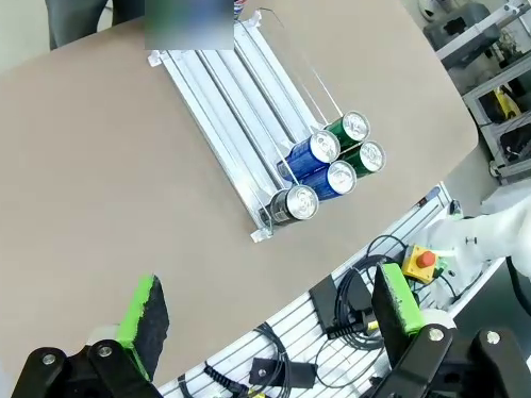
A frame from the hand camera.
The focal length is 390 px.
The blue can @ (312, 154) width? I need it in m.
About 0.049m

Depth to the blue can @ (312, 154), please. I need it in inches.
About 22.4in

